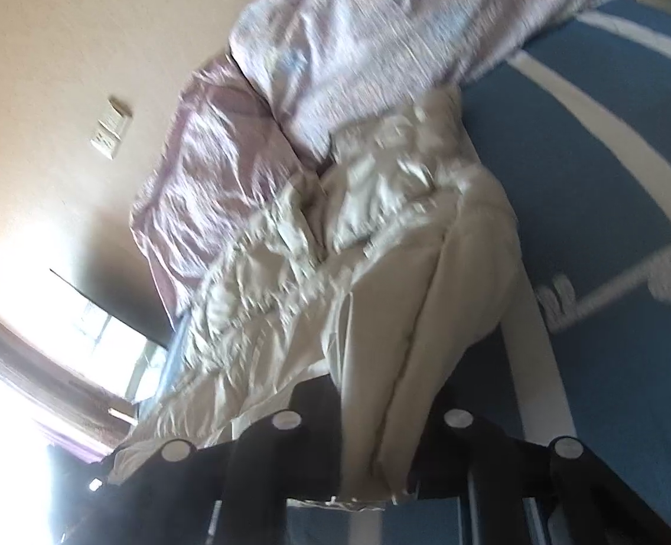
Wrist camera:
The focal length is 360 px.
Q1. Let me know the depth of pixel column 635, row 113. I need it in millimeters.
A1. around 196mm

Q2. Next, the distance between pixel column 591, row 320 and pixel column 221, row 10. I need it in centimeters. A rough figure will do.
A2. around 76cm

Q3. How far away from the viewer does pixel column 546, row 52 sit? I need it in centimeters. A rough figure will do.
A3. around 33cm

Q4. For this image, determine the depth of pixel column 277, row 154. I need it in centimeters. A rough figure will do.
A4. around 61cm

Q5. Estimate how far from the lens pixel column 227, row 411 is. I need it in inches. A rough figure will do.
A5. around 14in

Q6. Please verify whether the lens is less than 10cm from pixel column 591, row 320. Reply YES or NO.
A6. NO

